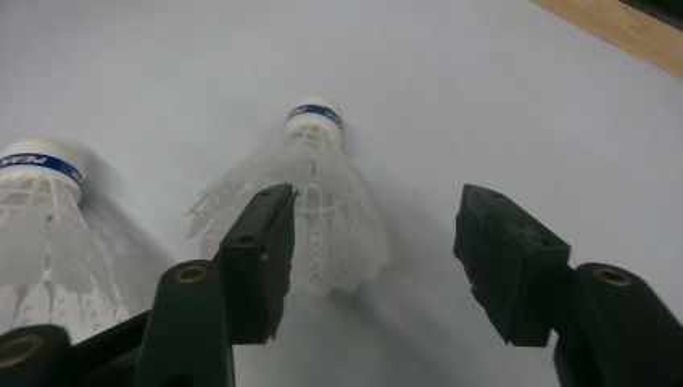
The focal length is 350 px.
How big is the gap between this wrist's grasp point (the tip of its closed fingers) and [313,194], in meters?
0.041

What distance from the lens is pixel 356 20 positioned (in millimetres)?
208

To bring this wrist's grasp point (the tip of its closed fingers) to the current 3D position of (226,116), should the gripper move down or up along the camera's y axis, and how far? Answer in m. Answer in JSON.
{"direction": "up", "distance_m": 0.043}

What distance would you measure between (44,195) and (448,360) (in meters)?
0.152

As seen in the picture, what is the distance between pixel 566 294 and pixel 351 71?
15.3 centimetres

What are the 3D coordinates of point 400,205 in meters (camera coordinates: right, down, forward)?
(0.027, 0.006, 0.158)

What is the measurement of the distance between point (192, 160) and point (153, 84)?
4.8 centimetres

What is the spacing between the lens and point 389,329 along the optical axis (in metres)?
0.134

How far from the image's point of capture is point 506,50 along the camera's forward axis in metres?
0.214

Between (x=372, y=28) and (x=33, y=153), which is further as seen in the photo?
(x=372, y=28)

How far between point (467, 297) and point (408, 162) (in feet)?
0.217

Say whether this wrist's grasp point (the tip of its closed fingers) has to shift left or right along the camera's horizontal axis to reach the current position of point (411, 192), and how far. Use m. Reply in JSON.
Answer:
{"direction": "right", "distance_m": 0.024}

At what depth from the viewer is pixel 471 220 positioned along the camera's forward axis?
0.301 ft

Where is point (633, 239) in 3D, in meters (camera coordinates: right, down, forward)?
(0.141, 0.022, 0.167)

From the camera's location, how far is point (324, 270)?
0.140 m

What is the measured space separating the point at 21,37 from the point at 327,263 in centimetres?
18.6

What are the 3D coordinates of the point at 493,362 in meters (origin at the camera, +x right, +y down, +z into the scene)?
(0.059, 0.065, 0.134)

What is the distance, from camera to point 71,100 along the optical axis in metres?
0.159

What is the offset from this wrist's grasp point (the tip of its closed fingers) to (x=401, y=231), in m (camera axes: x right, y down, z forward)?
(0.018, 0.010, 0.040)

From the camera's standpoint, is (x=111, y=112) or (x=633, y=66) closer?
(x=111, y=112)

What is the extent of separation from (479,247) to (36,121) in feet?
0.610

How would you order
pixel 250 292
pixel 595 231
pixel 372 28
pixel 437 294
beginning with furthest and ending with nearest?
pixel 372 28 > pixel 595 231 > pixel 437 294 > pixel 250 292

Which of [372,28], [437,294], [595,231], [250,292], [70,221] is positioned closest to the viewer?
[250,292]

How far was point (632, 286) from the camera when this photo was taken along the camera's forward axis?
6.2 cm

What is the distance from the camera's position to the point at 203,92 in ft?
0.560

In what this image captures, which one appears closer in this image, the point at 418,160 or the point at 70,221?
the point at 70,221

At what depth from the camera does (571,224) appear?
0.166 m
